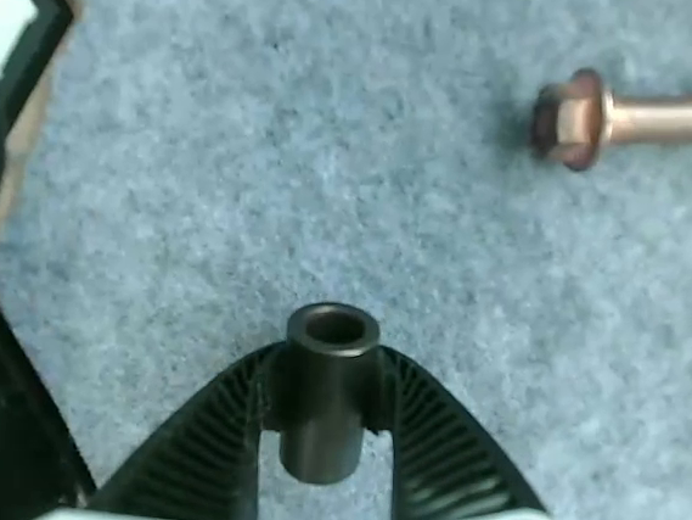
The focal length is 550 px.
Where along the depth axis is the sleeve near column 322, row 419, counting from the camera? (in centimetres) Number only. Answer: 11.1
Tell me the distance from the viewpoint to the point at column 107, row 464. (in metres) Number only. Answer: 0.139
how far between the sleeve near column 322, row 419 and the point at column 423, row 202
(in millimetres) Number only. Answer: 52
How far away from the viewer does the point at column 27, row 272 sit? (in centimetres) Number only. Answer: 13.0
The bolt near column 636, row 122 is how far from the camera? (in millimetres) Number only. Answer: 110
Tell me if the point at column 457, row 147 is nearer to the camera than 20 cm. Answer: Yes.
